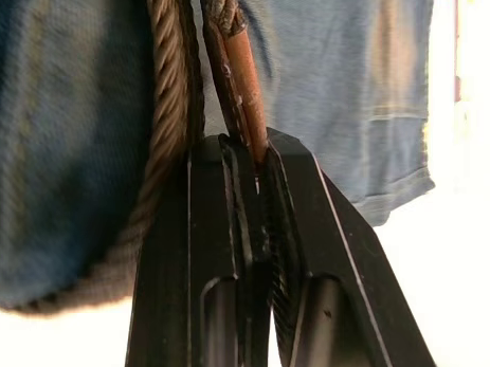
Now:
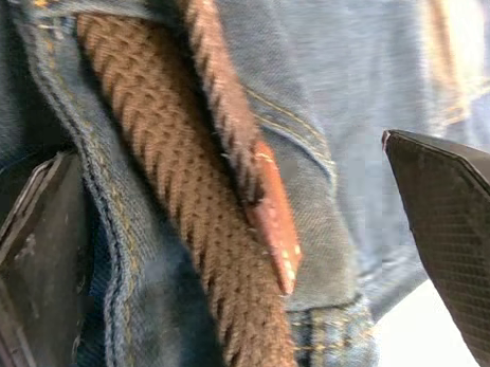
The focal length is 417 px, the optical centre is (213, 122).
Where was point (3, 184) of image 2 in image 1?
on the gripper
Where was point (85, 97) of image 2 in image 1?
out of view
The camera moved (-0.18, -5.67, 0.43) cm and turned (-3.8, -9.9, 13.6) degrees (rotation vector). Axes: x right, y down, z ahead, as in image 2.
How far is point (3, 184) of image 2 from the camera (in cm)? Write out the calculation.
In image 1: it moves with the camera, so can't triangulate
Depth by eye: about 7.2 cm
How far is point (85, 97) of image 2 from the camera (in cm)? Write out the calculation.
In image 1: out of view, so can't triangulate
Depth by eye: about 8.2 cm
